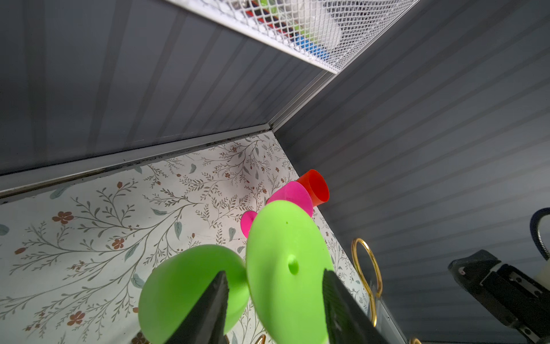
Input: How far away from the viewer does the surface at <503, 136> sit, in millimeters?
Output: approx. 495 millimetres
Input: Looking at this photo, what's the depth of the surface at <217, 100>, in millimeters?
Output: approx. 426 millimetres
Input: I'd like to know the distance between the surface at <287, 275> and the surface at <220, 193>. [millimeters]
Output: approx. 391 millimetres
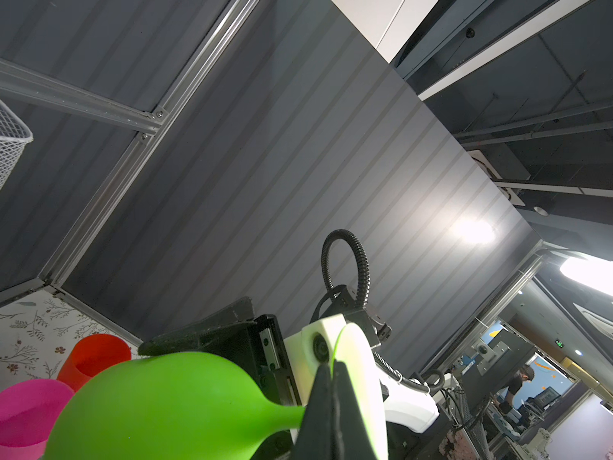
Input: How far away from the viewer does the surface at <31, 403> sit, in millimeters?
Output: approx. 393 millimetres
Input: Looking at this photo, what's the depth of the surface at <96, 301>, in millimeters?
Output: approx. 757 millimetres
Input: I'd like to know the distance between the surface at <605, 51> and the surface at <31, 403>. [millimeters]
Output: approx. 3468 millimetres
